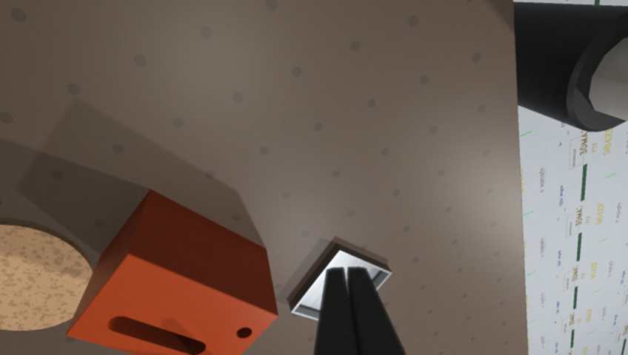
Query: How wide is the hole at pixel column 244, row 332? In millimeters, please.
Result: 10
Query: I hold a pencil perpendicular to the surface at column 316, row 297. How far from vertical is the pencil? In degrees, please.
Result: 0
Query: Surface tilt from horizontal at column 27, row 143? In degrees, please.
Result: 0
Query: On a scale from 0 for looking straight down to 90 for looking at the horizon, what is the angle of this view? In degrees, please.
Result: 31
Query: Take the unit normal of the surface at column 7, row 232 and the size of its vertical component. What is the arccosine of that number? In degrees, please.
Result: 0
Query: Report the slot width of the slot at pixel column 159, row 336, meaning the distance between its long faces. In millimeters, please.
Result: 13
